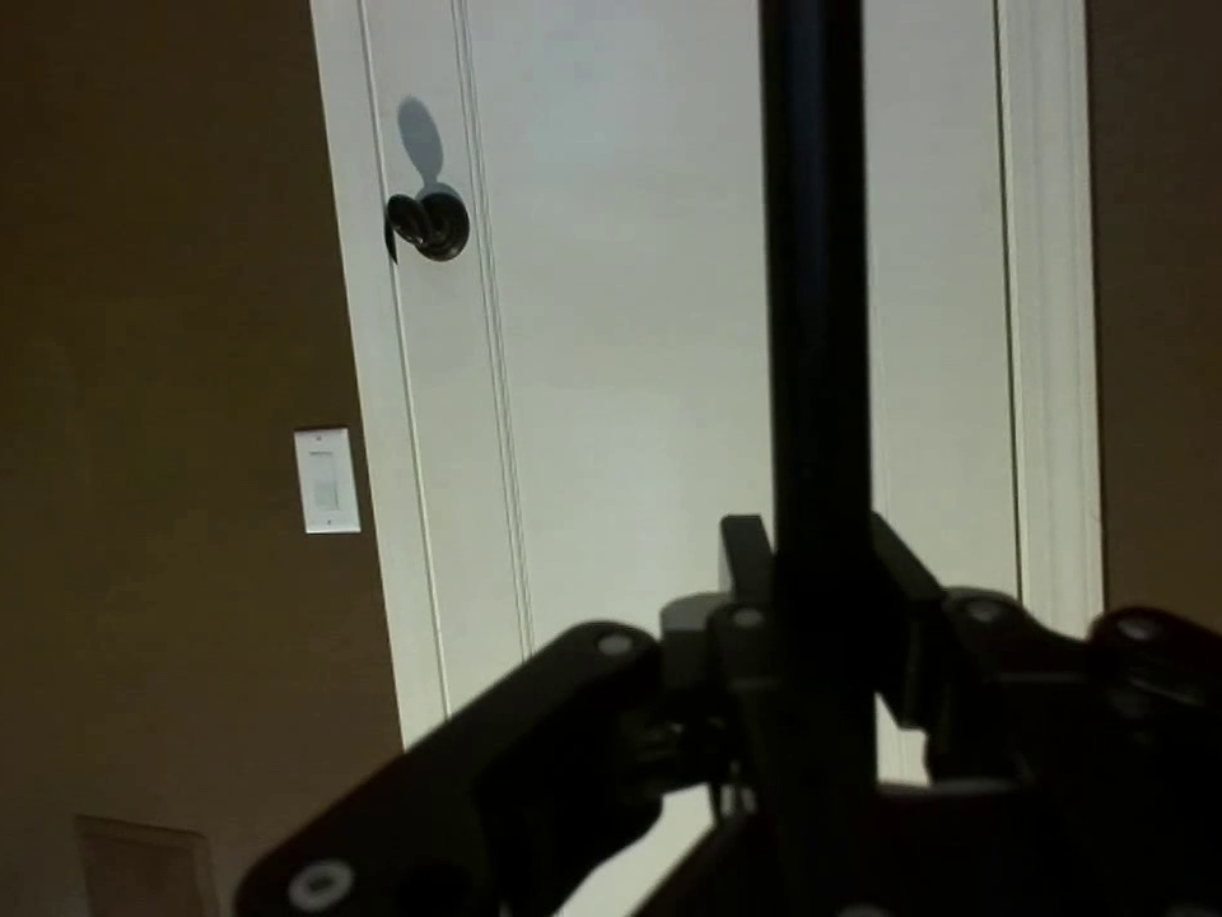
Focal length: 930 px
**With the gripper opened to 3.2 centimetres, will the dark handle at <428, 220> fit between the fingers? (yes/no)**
no

